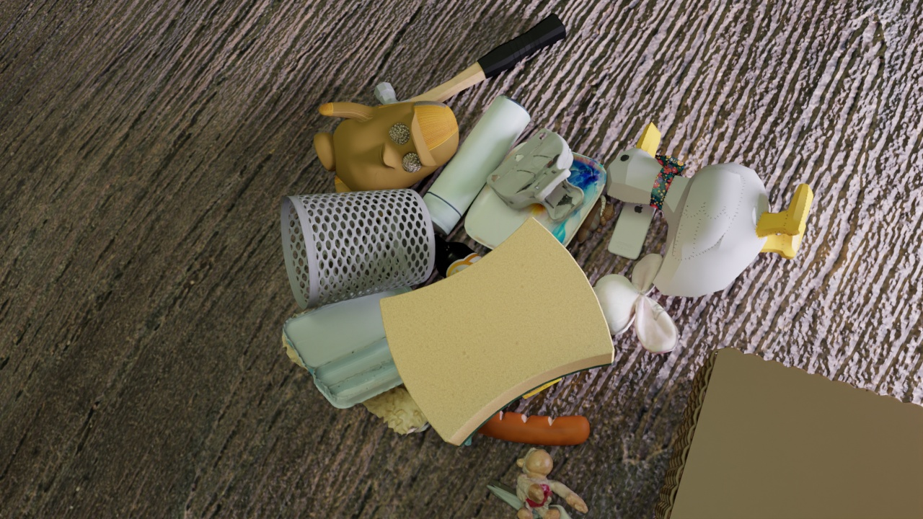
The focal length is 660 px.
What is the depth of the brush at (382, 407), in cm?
96.7
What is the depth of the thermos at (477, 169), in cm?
102.2
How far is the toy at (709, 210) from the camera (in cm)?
88.4
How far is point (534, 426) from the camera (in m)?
0.876
